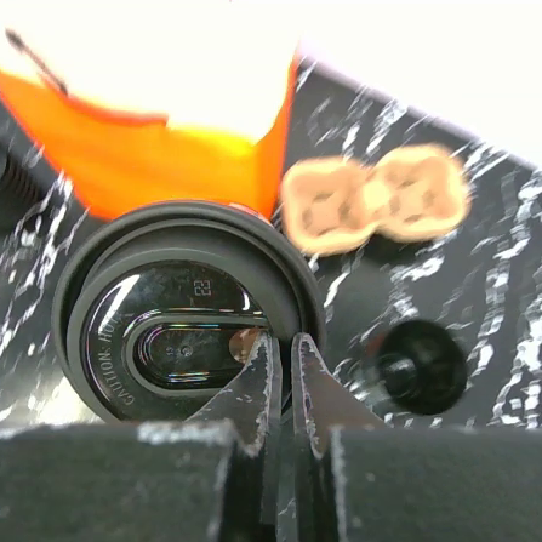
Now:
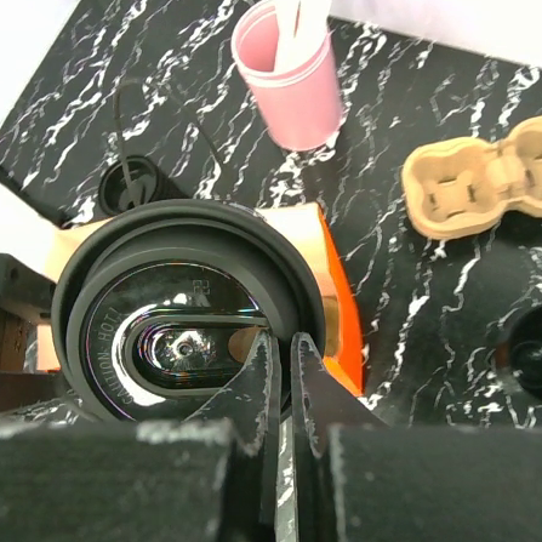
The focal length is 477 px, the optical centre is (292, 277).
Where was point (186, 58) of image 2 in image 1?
hidden
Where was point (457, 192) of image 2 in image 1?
[330, 210]
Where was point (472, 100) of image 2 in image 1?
[343, 128]
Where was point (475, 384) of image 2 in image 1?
hidden
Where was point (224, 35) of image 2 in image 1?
hidden
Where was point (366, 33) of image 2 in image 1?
hidden
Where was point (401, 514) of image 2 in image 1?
on the gripper
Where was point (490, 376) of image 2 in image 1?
[353, 387]
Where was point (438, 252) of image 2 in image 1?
[309, 268]
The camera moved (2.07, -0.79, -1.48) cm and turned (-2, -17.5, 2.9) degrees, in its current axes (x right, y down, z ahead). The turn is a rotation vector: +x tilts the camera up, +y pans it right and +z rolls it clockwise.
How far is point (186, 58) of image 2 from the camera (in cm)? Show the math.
Match in image 1: hidden, so can't triangulate
Estimated depth ≈ 72.5 cm
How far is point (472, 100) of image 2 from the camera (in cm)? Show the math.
Match in image 1: (343, 128)
Lens distortion: small
Corrected for the turn = (343, 128) rotated by (2, 17.5, -2.9) degrees = (493, 90)
Disparity in x = 493 − 472 = 21 px
Pixels from centre = 493 − 292 = 201 px
Depth = (focal length × move right − pixels from centre × move ahead) ÷ disparity = (477 × 2.07 − 201 × (-1.48)) ÷ 21 = (987.39 − (-297.48)) ÷ 21 = 1284.87 ÷ 21 = 61.2 cm
